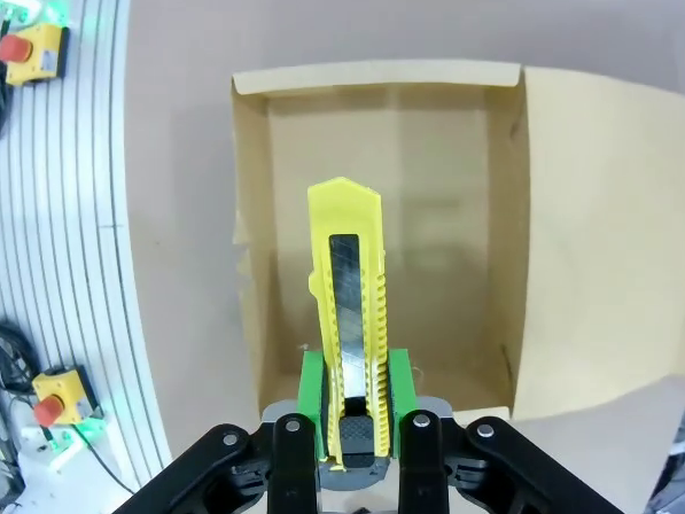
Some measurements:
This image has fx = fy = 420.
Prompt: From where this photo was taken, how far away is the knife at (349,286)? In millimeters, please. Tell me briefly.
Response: Around 125 millimetres.

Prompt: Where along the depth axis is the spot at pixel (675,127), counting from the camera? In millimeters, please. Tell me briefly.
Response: Close to 225 millimetres.

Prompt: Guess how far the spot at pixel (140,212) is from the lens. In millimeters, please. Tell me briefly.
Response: Around 344 millimetres.

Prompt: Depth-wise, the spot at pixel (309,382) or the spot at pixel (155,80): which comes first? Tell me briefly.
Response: The spot at pixel (309,382), it seems.

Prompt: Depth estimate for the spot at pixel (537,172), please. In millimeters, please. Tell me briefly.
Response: Its depth is about 233 millimetres.

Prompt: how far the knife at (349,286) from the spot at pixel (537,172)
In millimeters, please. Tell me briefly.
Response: About 170 millimetres.

